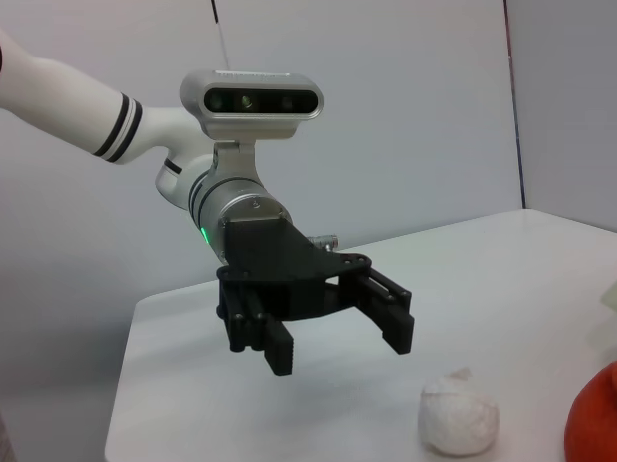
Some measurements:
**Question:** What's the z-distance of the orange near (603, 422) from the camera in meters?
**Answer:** around 0.35 m

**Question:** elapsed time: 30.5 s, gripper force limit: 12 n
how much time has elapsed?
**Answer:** 30.5 s have elapsed.

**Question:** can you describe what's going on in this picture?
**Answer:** a white robot arm with a black gripper and a camera mounted on top reaches over a white table. a crumpled white ball and a round red-orange object sit near the bottom right, with plain grey panels behind. the gripper is open and isn't holding anything.

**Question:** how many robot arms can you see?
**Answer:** just one

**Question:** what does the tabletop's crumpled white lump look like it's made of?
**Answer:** crumpled paper or tissue

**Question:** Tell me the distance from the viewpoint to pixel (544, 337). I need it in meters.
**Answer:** around 0.53 m

